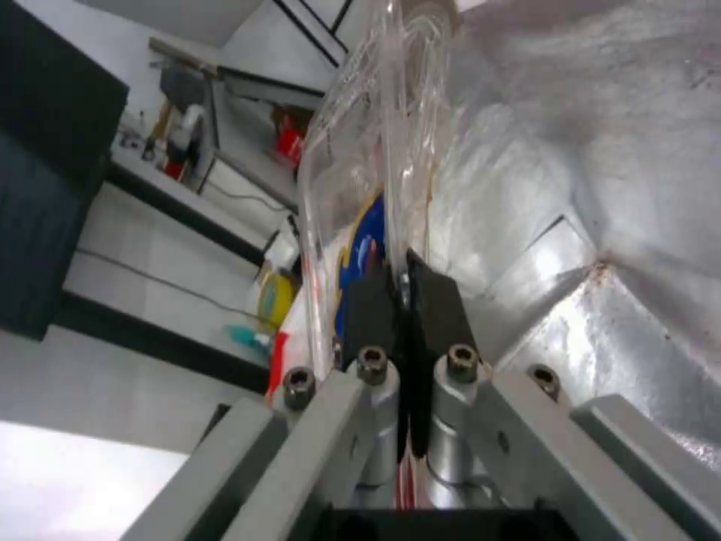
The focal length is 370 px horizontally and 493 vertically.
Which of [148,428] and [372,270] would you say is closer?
[372,270]

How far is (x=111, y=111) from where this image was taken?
104.1 cm

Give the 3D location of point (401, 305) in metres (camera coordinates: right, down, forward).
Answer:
(0.013, 0.009, 0.121)

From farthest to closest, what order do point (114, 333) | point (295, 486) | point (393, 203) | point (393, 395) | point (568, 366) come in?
point (114, 333), point (568, 366), point (393, 203), point (393, 395), point (295, 486)

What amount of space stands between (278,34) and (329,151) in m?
3.050

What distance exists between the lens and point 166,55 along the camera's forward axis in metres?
2.252

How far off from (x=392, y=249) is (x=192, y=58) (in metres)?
2.641

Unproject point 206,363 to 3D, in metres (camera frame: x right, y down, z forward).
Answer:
(-0.386, 0.175, 0.907)

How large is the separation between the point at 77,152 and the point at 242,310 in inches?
22.86

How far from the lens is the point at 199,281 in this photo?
1.216 meters

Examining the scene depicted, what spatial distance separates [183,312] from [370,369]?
1114 millimetres

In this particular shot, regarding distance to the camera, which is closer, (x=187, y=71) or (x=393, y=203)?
(x=393, y=203)

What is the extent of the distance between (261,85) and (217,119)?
26.21 inches

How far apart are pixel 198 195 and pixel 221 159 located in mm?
173

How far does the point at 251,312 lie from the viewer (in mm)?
1198

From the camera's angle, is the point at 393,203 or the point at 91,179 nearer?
the point at 393,203

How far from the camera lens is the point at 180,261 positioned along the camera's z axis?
120.6cm

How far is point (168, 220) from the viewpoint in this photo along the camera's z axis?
1.298 metres

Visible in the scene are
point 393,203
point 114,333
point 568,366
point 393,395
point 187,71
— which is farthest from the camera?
point 187,71

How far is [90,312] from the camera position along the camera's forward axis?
725mm

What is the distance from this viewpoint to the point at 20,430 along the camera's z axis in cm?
65.2

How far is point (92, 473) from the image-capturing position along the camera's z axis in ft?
2.485

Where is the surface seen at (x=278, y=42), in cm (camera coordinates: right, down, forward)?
(-65.5, -133.9, 285.3)
